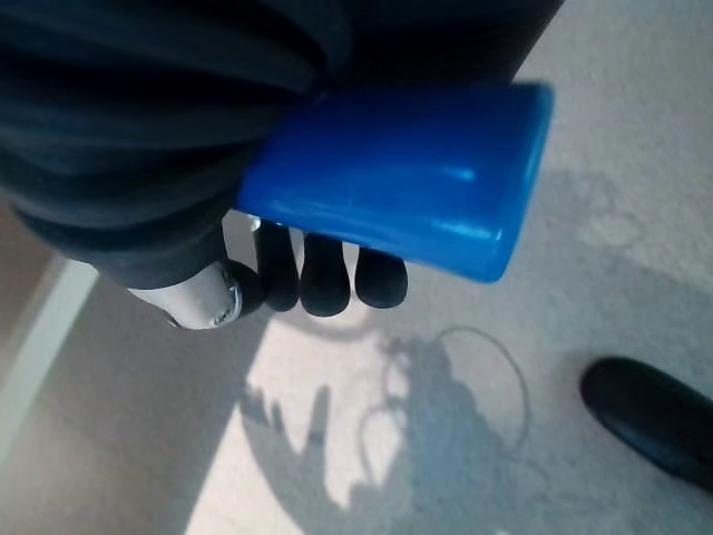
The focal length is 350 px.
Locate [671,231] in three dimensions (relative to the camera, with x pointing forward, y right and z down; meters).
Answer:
(0.368, 0.348, -0.056)

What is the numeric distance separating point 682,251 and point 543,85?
1.432ft

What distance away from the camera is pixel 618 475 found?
330 mm

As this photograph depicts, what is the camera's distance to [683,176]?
1.245ft

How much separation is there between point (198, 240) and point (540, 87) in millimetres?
70

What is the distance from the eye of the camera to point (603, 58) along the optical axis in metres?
0.403

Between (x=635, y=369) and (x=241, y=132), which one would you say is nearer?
(x=241, y=132)

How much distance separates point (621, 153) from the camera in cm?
38.9

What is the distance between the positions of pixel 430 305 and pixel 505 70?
30.1 centimetres

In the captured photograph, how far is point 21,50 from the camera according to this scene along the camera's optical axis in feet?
0.115

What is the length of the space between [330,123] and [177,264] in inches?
1.66

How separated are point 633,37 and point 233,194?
22.18 inches

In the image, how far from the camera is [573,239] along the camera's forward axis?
375 millimetres

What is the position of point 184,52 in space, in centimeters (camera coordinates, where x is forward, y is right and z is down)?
(3.9, -1.7, -2.5)

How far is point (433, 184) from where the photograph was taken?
0.059 metres

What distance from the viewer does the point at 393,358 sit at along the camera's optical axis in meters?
0.353

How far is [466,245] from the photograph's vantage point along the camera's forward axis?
0.195ft

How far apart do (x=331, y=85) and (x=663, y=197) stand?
0.470m

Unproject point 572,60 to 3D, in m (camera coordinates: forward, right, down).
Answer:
(0.405, 0.268, -0.258)

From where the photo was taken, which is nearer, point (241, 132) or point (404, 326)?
point (241, 132)

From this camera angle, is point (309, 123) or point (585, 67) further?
point (585, 67)
